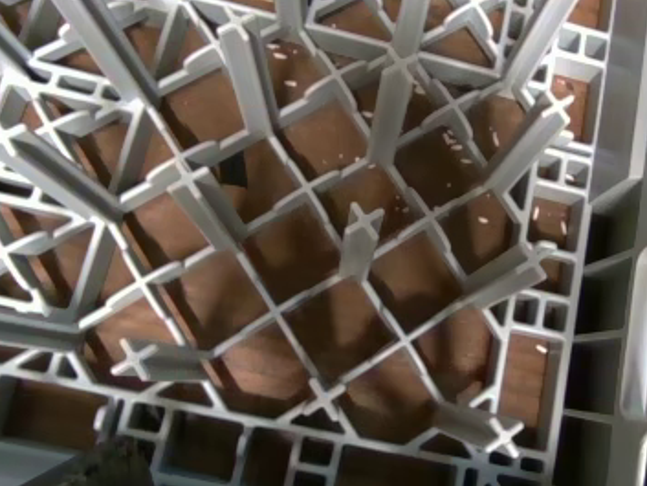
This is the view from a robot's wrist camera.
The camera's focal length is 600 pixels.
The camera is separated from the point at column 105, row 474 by 9 cm.
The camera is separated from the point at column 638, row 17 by 25 cm.
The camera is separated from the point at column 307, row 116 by 28 cm.
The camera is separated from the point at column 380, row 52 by 28 cm.
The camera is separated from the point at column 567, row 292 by 25 cm.
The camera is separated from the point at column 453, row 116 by 27 cm.
